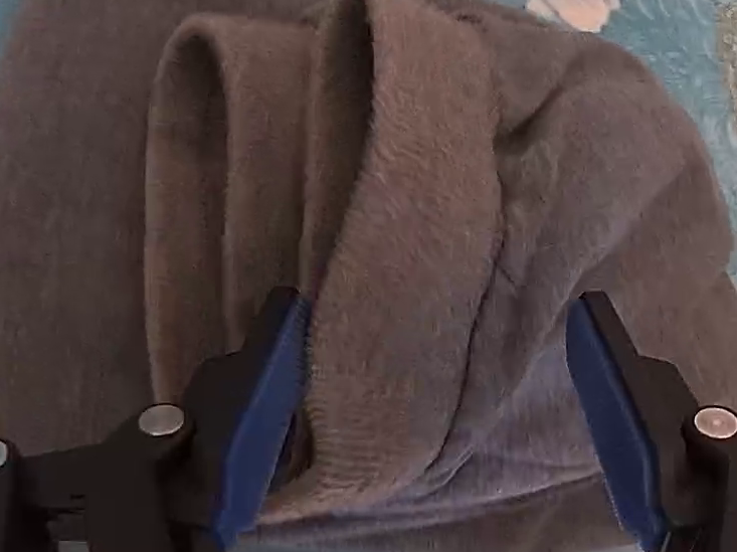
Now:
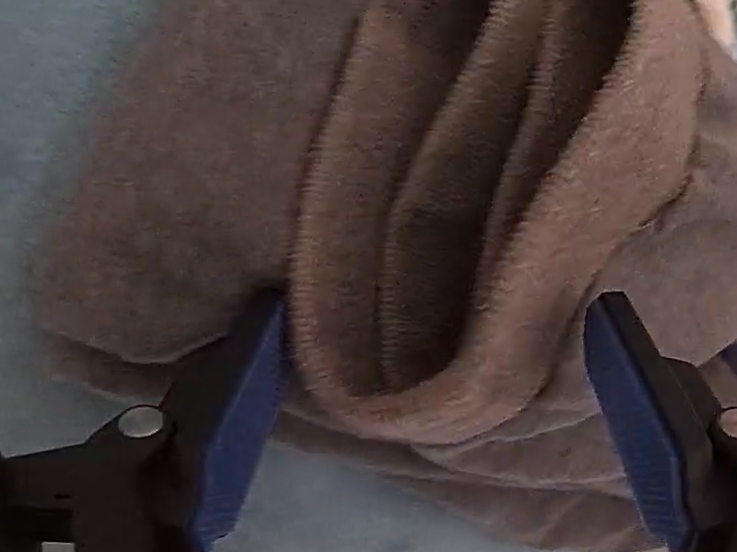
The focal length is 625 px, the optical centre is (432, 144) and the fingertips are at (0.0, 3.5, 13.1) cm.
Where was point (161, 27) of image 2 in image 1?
out of view
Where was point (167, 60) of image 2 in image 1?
out of view
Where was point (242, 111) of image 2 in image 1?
[25, 275]
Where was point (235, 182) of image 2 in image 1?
[29, 336]
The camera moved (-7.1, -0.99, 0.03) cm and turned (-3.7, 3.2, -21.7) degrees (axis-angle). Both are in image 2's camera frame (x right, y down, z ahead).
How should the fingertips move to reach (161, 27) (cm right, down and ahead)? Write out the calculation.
Match in image 1: out of view, so can't triangulate
Estimated depth: about 11.5 cm
Right of the camera: about -5.4 cm
Down from the camera: about -2.3 cm
Offset = (right, down, depth) - fingertips = (-5.4, -2.3, 11.5) - (0.0, 3.5, 13.1) = (-5.4, -5.8, -1.6) cm
Between the fingers? no
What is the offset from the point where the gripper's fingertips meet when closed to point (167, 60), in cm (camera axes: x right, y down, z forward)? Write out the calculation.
Match in image 1: out of view, so can't triangulate
Estimated depth: about 11.3 cm
Right of the camera: about -5.2 cm
Down from the camera: about -1.6 cm
Offset = (right, down, depth) - fingertips = (-5.2, -1.6, 11.3) - (0.0, 3.5, 13.1) = (-5.2, -5.1, -1.8) cm
Between the fingers? no
